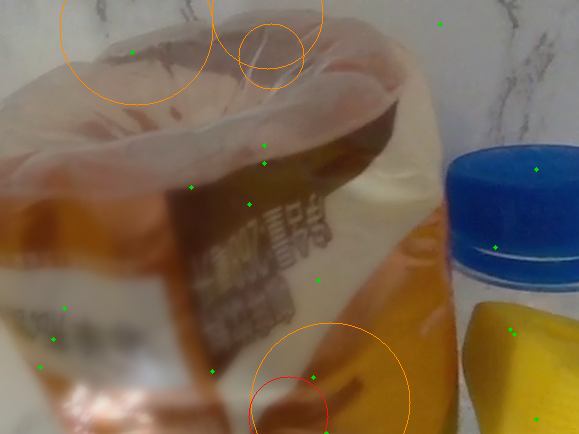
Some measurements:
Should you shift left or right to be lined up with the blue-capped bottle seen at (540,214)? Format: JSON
{"answer": "right"}
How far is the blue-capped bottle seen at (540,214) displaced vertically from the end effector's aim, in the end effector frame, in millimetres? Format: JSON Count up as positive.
{"up_mm": 16}
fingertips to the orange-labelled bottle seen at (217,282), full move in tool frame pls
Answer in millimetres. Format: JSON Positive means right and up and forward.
{"right_mm": 0, "up_mm": 35, "forward_mm": -28}
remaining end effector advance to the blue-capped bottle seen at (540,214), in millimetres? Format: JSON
{"answer_mm": 10}
